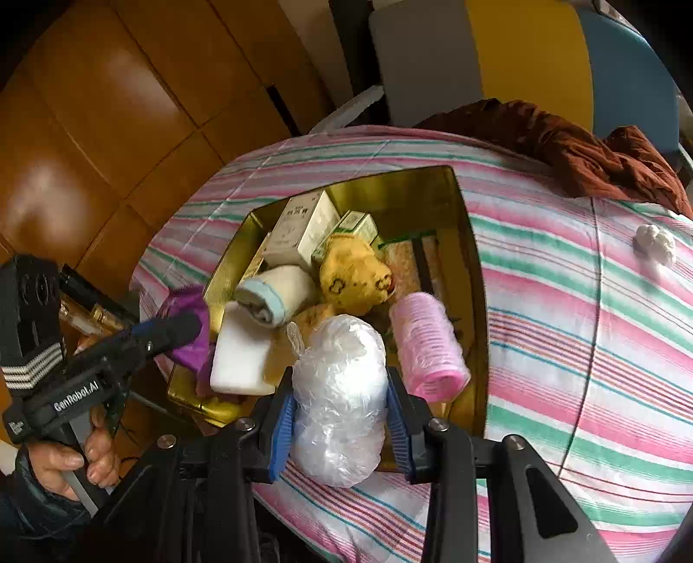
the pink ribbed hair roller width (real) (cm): 3.5
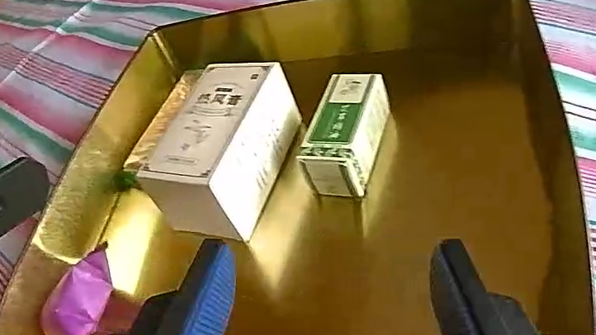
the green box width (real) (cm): 4.2
